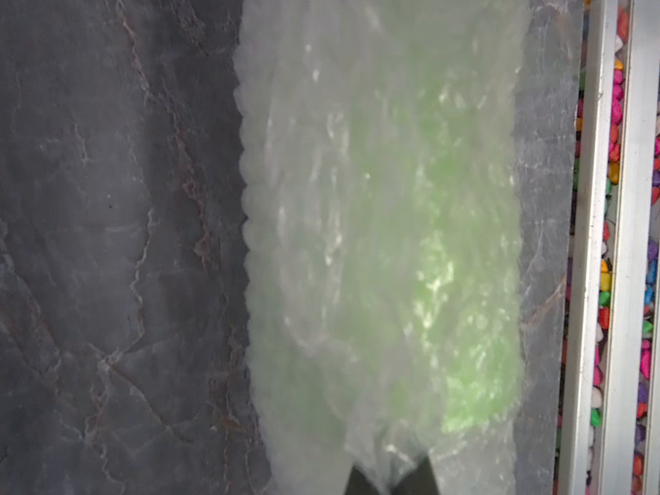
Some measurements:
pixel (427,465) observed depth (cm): 8.0
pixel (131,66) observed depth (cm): 16.1
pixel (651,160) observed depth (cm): 19.0
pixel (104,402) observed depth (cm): 16.8
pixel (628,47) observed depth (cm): 18.5
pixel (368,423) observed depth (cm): 7.5
